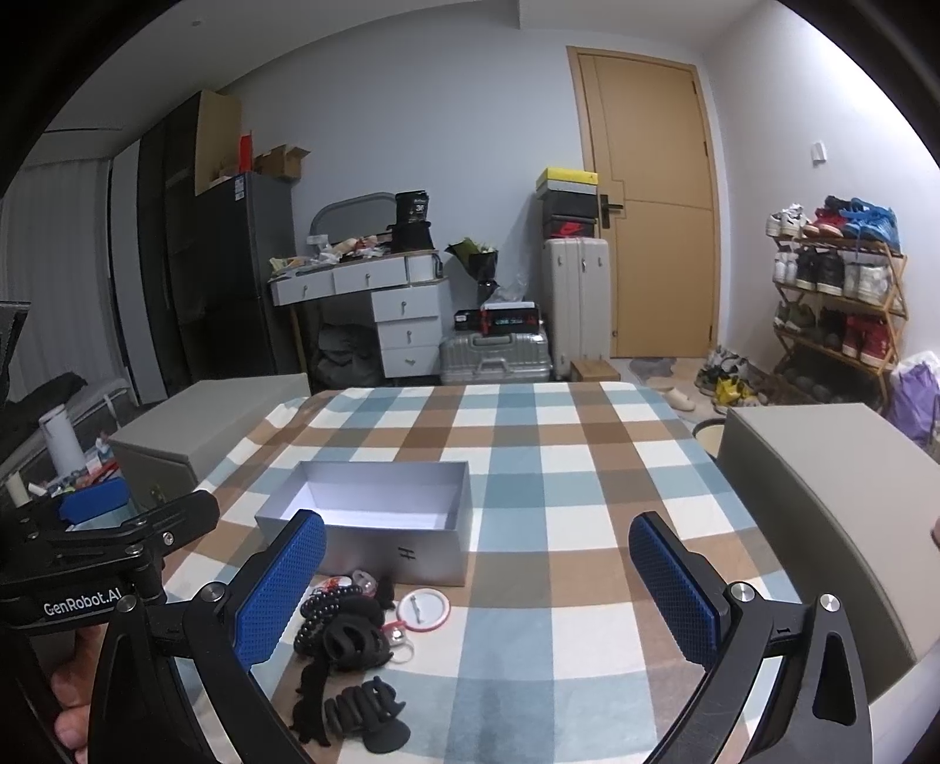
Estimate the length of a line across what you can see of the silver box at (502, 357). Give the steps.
Real span: about 46.3 cm
Edge pixels: (441, 359), (549, 356)
Span in the image = sqrt((549 - 441)^2 + (359 - 356)^2) = 108 px
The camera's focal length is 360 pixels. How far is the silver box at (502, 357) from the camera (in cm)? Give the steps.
Distance = focal length * real span / span in the image = 360 * 46.3 / 108 = 154.3 cm
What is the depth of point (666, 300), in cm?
199.5
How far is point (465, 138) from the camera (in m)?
1.689
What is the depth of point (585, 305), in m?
1.582
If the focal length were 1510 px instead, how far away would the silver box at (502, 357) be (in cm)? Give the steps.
Distance = focal length * real span / span in the image = 1510 * 46.3 / 108 = 647.3 cm
